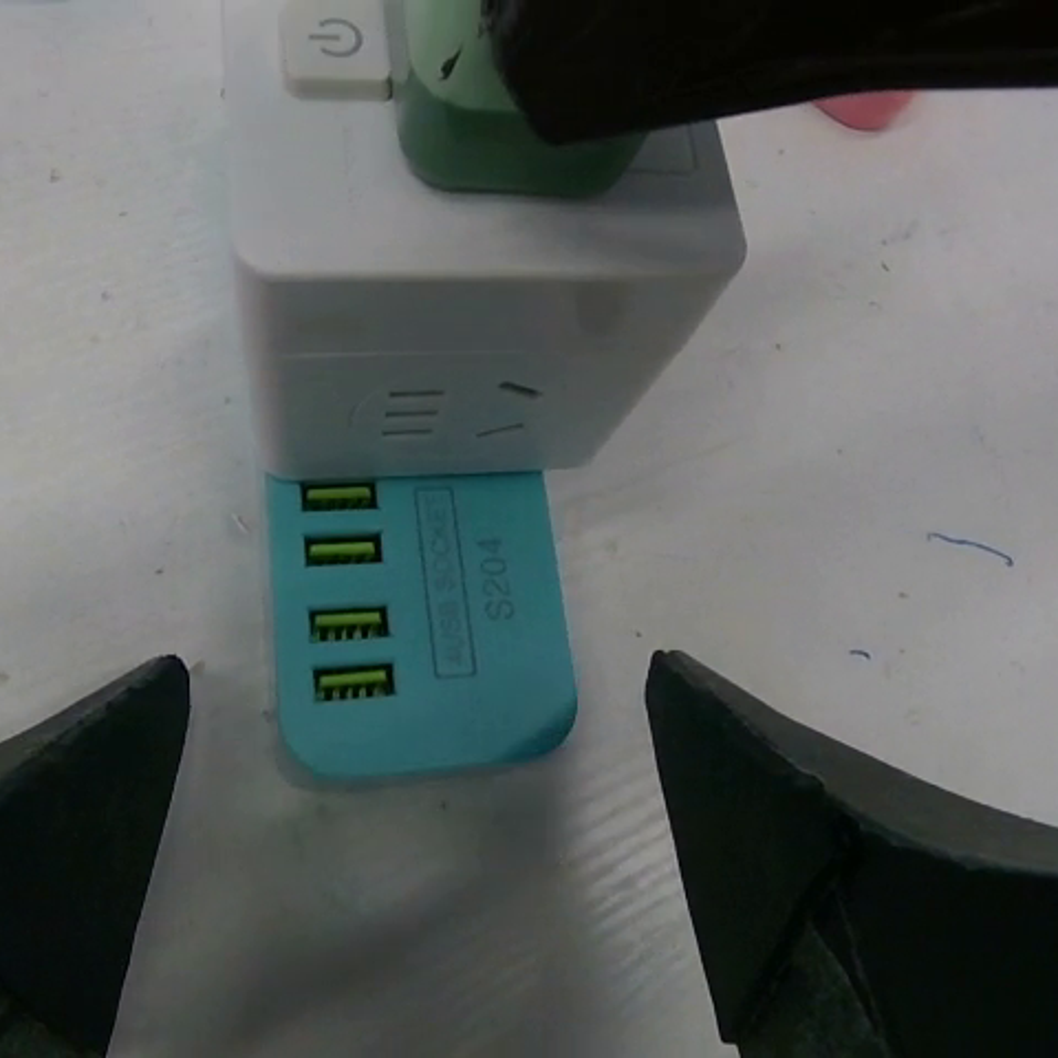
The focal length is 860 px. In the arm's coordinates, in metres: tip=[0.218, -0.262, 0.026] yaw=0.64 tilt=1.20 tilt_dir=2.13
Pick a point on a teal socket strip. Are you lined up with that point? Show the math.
Teal socket strip: at (422, 651)
Spot straight below the gripper: (420, 678)
Error right in the image ~ -0.002 m
Error up in the image ~ 0.003 m
Image right, in the arm's axes = (cos(yaw), sin(yaw)) = (cos(0.64), sin(0.64)) = (0.802, 0.597)
Image up, in the arm's axes = (-sin(yaw), cos(yaw)) = (-0.597, 0.802)
Move = error right * image right + error up * image up = -0.002 * (0.802, 0.597) + 0.003 * (-0.597, 0.802) = (-0.003, 0.001) m
New position = tip + move = (0.218, -0.262) + (-0.003, 0.001) = (0.215, -0.261) m
Length of the move = sqrt((-0.003)**2 + 0.001**2) = 0.003 m
Lined up (within 0.02 m)? 0.003 < 0.02, so yes
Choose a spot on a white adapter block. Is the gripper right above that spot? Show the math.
White adapter block: at (433, 331)
Spot straight below the gripper: (420, 678)
Error right in the image ~ -0.008 m
Error up in the image ~ 0.030 m
Image right, in the arm's axes = (cos(yaw), sin(yaw)) = (cos(0.64), sin(0.64)) = (0.802, 0.597)
Image up, in the arm's axes = (-sin(yaw), cos(yaw)) = (-0.597, 0.802)
Move = error right * image right + error up * image up = -0.008 * (0.802, 0.597) + 0.030 * (-0.597, 0.802) = (-0.024, 0.019) m
New position = tip + move = (0.218, -0.262) + (-0.024, 0.019) = (0.194, -0.243) m
Length of the move = sqrt((-0.024)**2 + 0.019**2) = 0.031 m
Lined up (within 0.02 m)? 0.031 >= 0.02, so no
